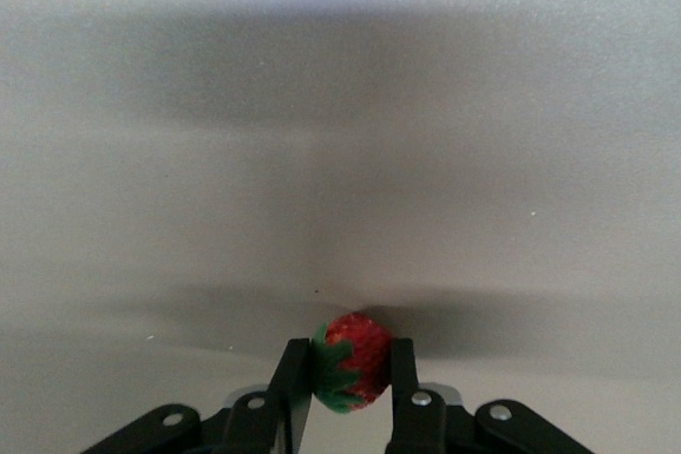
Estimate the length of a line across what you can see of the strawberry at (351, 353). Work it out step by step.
True span: about 3.2 cm
Endpoints: (351, 314), (351, 410)
Apparent span = 410 - 314 = 96 px
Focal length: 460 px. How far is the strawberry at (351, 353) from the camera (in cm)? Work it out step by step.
Depth = focal length * true span / apparent span = 460 * 3.2 / 96 = 15.3 cm
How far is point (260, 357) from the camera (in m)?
0.17
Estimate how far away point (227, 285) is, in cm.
16.2
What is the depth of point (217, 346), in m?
0.17
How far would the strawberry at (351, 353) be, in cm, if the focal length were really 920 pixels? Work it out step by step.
Depth = focal length * true span / apparent span = 920 * 3.2 / 96 = 30.7 cm
